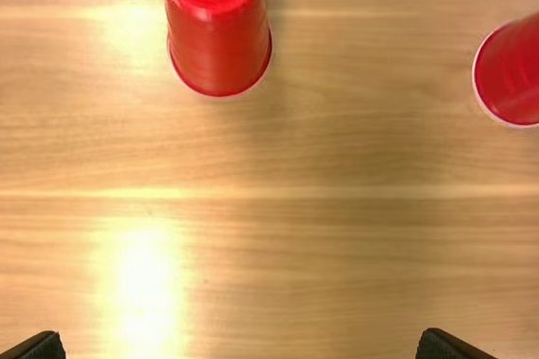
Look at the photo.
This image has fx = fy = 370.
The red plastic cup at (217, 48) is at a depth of 26 cm.
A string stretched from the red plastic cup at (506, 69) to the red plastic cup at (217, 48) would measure 25 cm.
